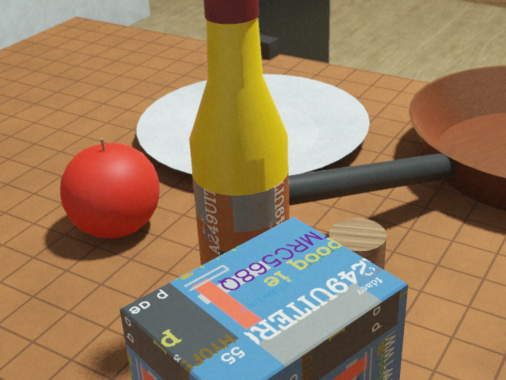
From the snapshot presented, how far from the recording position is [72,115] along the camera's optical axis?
0.807 metres

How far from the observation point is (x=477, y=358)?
0.479 meters

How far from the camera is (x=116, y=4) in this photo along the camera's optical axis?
9.759 ft

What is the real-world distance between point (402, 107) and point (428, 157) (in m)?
0.199

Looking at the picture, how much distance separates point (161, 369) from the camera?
27.9cm

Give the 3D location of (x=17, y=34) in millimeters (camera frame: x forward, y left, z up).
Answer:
(2579, 812, 536)

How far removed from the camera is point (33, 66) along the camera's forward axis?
932 mm

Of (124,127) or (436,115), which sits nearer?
(436,115)

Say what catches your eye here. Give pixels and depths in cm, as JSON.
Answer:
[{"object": "bottle", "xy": [236, 137], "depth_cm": 42.5}]

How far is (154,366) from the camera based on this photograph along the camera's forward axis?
0.284 metres

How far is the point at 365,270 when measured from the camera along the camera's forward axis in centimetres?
30.3

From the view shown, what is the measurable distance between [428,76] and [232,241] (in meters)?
2.201

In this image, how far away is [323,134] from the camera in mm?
735

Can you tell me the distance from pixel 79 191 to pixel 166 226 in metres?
0.085

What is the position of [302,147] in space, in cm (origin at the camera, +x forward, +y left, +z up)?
(71.7, -4.7, 4.1)

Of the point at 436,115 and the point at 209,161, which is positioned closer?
the point at 209,161

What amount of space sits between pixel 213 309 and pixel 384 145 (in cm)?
46.8

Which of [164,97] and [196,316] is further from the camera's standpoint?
[164,97]
